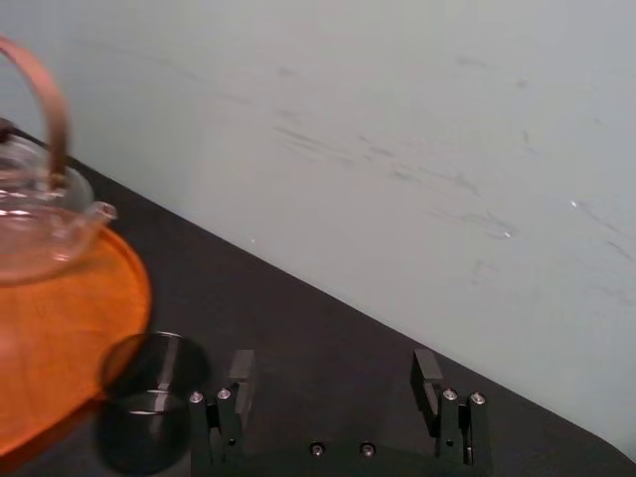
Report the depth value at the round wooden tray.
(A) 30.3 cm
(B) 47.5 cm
A
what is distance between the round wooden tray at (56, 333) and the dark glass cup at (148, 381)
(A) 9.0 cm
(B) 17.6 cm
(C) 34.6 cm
A
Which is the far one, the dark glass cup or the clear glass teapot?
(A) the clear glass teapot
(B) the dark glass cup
A
